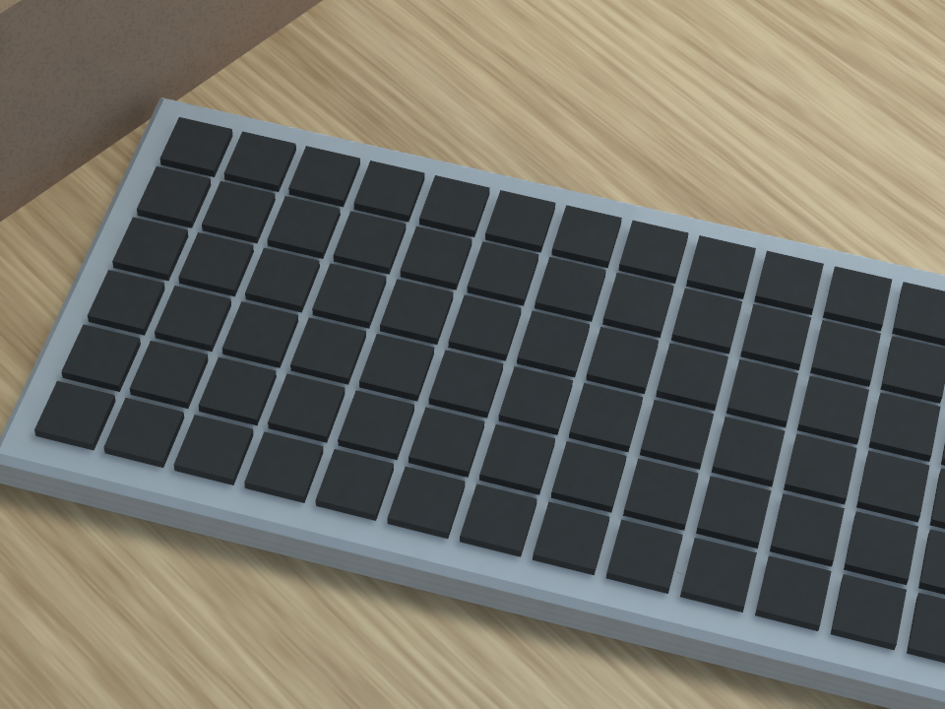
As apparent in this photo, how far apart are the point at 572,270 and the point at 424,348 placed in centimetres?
4.8

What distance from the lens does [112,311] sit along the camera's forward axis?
605 millimetres

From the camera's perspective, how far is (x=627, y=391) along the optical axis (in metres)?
0.598

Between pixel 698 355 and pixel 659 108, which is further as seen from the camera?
pixel 659 108

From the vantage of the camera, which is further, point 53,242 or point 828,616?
point 53,242

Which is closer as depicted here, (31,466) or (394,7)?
(31,466)

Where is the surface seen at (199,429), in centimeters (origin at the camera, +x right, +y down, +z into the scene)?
(-7.1, 1.9, 58.4)

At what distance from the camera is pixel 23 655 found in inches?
22.23

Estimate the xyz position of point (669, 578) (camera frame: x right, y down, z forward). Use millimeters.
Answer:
(49, 56, 562)

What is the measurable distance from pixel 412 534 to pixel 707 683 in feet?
0.271

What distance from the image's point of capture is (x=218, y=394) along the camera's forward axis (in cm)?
59.1

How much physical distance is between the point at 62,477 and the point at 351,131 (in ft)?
0.482

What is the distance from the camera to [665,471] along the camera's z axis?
58.0 centimetres

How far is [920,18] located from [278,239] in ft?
0.719

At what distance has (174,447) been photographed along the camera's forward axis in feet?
1.917

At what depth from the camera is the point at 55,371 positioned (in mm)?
597

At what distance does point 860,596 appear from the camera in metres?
0.561
